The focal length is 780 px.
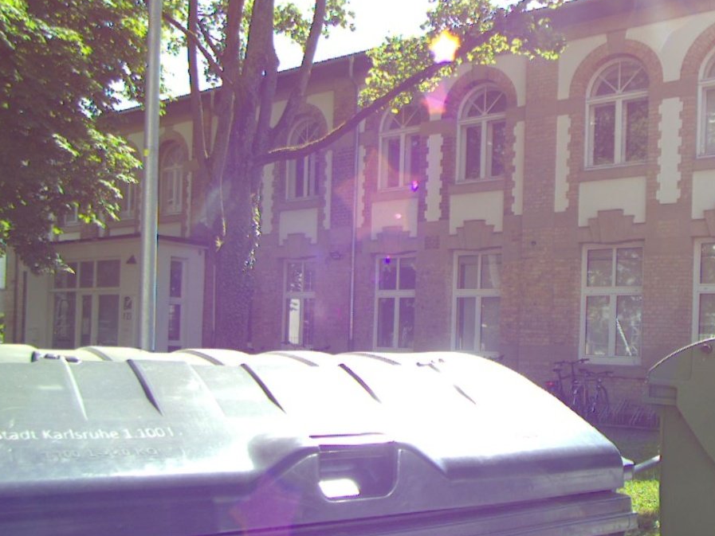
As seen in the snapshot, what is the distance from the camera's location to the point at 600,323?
1571 cm

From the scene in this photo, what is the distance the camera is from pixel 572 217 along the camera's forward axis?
15.5m

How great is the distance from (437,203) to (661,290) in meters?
5.13

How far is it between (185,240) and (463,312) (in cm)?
792

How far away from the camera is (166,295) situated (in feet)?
68.3

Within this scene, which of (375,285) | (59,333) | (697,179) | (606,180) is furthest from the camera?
(59,333)

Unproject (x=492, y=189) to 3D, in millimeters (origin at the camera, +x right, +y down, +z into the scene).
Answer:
(2827, -1569, 16590)

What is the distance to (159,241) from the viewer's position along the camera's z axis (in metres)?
20.5

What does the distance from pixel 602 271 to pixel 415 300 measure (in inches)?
158

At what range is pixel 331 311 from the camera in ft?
61.3

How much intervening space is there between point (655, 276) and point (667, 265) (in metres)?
0.27

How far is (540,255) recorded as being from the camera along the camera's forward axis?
1570cm

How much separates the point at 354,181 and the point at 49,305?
1012cm

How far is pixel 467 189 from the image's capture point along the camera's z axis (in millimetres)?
16959

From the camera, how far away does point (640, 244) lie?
1461 centimetres

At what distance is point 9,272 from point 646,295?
21.6 metres

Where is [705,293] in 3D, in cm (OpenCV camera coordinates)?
(647, 47, 1456)

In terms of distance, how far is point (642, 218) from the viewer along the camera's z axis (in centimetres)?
1466

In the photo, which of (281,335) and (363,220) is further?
(281,335)

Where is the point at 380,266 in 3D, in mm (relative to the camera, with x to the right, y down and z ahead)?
(595, -22, 20496)

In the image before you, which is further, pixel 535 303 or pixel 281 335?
pixel 281 335

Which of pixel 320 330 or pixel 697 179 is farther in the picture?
pixel 320 330

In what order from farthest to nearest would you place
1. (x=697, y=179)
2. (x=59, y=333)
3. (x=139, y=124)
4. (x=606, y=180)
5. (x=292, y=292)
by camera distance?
(x=59, y=333) > (x=292, y=292) > (x=606, y=180) > (x=697, y=179) > (x=139, y=124)
